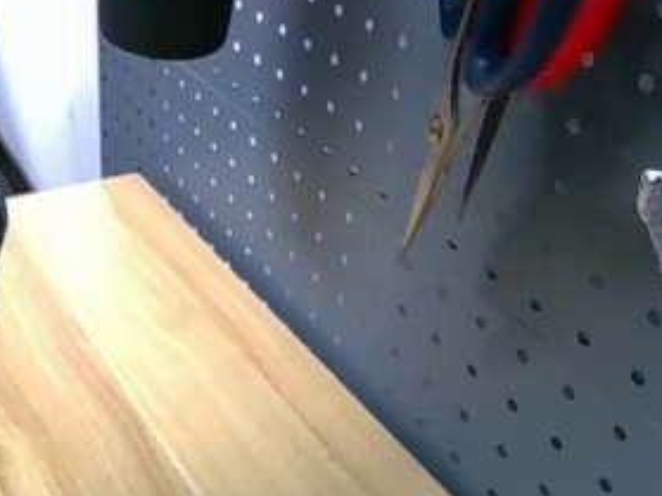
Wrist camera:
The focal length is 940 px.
### What's the additional depth of the spot at 88,188 compared with the spot at 563,41?
0.365 m

### What's the additional depth of the spot at 150,93 compared with the spot at 357,388?
0.160 m

### What's the additional depth of the spot at 81,276 compared with the spot at 105,487?
0.136 m

### What depth does the camera see the spot at 601,463 at?
0.381 m

### What is the true 3D distance from the spot at 357,388 to the spot at 88,188?
0.255 m

### What is the direct line distance between the spot at 81,276 and the spot at 563,41?
0.355 m

